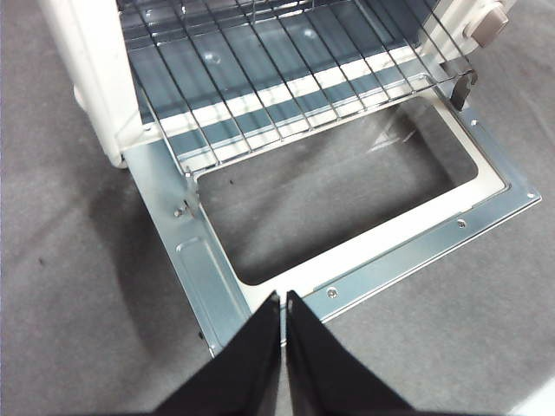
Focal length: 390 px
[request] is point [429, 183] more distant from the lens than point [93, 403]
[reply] Yes
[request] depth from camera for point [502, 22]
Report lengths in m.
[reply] 0.336 metres
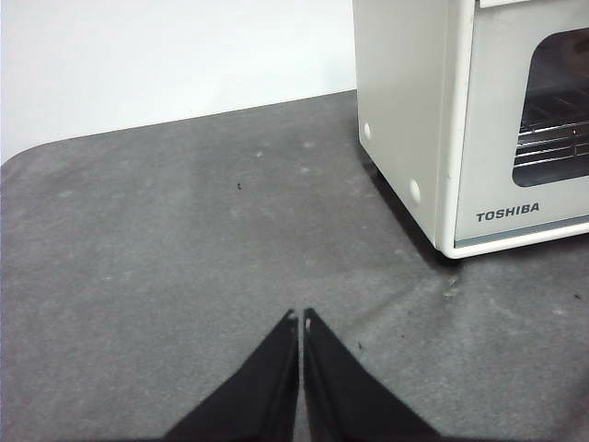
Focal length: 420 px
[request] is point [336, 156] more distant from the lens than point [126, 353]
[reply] Yes
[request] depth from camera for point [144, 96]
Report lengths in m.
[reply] 0.673 metres
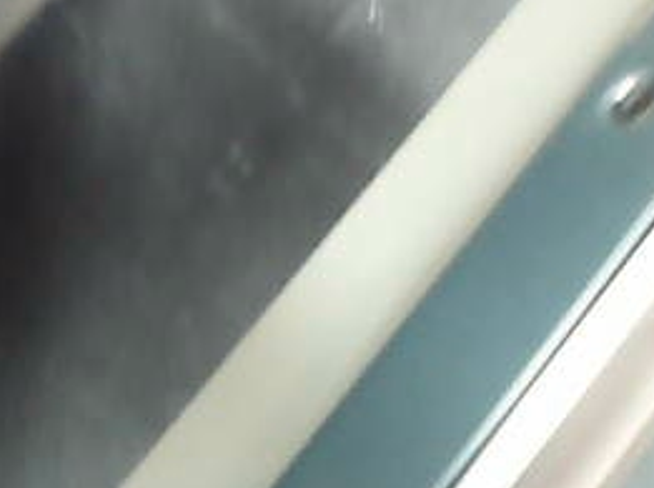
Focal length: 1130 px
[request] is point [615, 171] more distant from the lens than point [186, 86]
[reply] No
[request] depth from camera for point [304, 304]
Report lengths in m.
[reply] 0.124 metres
